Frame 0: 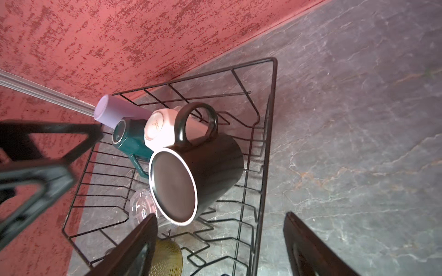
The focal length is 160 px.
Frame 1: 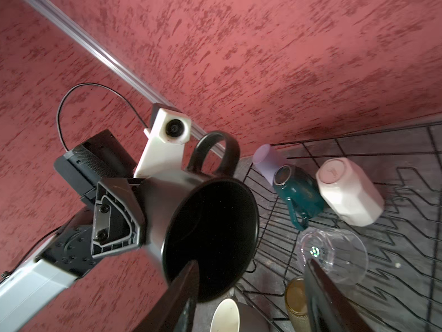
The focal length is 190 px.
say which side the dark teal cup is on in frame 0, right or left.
left

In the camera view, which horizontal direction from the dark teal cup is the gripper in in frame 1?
left

